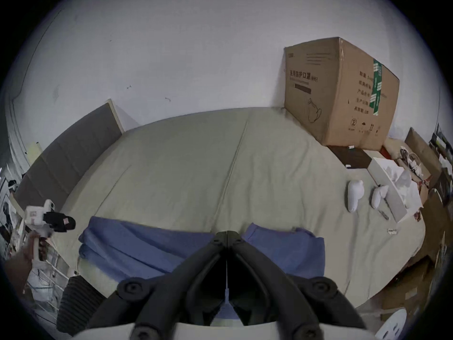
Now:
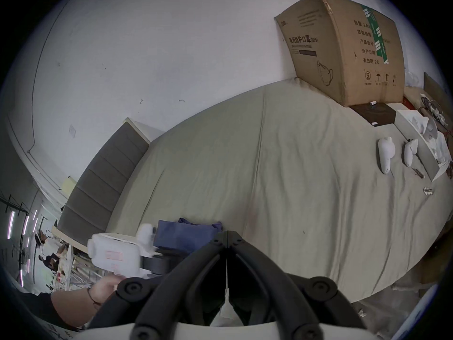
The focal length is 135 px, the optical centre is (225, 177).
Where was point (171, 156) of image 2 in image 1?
[141, 152]
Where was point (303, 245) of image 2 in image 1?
hidden
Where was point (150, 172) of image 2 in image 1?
[116, 163]
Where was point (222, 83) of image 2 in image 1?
[212, 94]
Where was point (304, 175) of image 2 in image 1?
[271, 203]
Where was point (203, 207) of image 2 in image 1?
[163, 215]
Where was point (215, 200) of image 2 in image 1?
[177, 210]
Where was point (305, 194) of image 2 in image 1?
[270, 222]
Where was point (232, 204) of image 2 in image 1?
[194, 218]
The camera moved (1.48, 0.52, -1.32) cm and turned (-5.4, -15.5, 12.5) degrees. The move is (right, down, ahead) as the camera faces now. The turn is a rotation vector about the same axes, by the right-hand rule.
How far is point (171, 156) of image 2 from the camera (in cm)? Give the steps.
In image 1: (141, 152)
Lens distortion: too large to triangulate
Depth ≈ 72.4 cm
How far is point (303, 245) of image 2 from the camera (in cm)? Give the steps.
In image 1: hidden, so can't triangulate
Depth ≈ 21.5 cm
